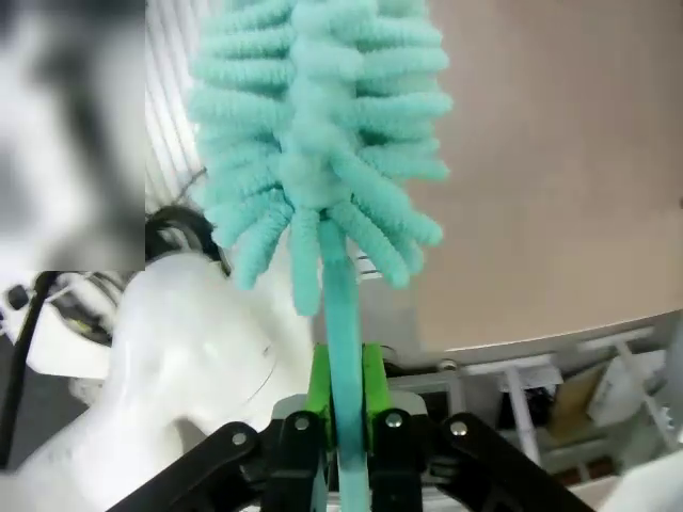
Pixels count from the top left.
Report the point-to-point distance between the surface at x=88, y=345 and the fluffy teal duster at x=315, y=139. In centimeters, please. No need to be exact. Digits only.
90
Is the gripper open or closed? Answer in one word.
Closed
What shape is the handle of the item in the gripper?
The handle is long, straight and narrow.
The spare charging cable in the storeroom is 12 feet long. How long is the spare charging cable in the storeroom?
The spare charging cable is 12 feet long.
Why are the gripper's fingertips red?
They're green, not red.
